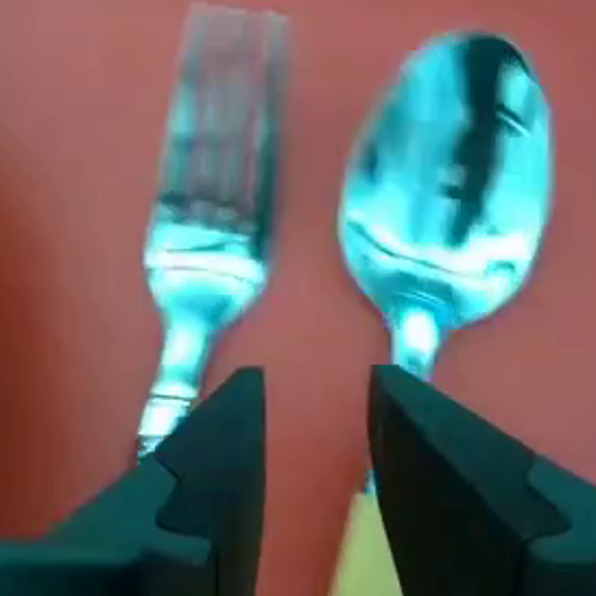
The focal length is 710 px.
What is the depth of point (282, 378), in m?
0.14
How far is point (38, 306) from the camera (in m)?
0.15
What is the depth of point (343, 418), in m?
0.14
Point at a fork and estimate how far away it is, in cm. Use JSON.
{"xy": [210, 204], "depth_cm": 14.8}
